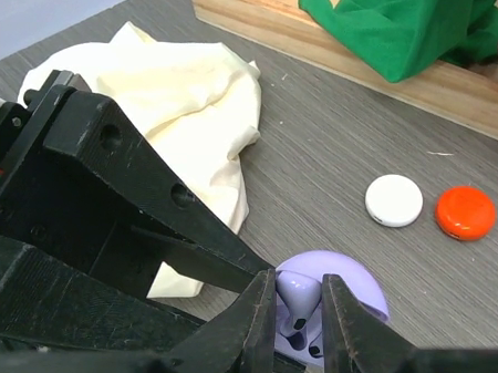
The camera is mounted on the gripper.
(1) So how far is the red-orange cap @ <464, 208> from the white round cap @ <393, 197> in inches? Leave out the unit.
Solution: 2.4
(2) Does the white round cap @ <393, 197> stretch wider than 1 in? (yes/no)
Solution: Yes
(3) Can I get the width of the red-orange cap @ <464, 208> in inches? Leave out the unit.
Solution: 2.0
